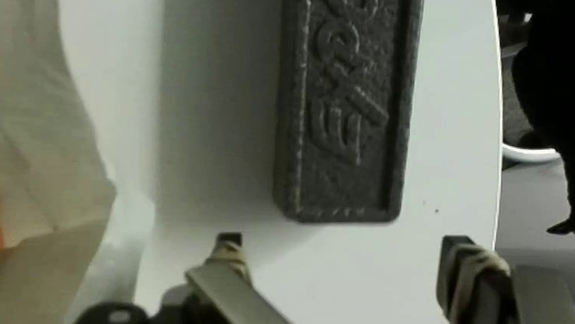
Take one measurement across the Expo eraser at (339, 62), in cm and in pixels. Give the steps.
Actual size: about 5.4 cm
Edge pixels: (280, 58), (414, 68)
Size in the image = sqrt((414 - 280)^2 + (68 - 58)^2) = 134 px
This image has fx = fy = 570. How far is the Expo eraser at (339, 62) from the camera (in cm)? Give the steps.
Distance from the camera = focal length * actual size / size in the image = 570 * 5.4 / 134 = 23.0 cm
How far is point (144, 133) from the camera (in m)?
0.249
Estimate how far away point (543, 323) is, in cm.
11.2
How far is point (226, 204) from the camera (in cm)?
26.6
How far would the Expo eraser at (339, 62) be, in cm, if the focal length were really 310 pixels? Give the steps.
Distance from the camera = focal length * actual size / size in the image = 310 * 5.4 / 134 = 12.5 cm
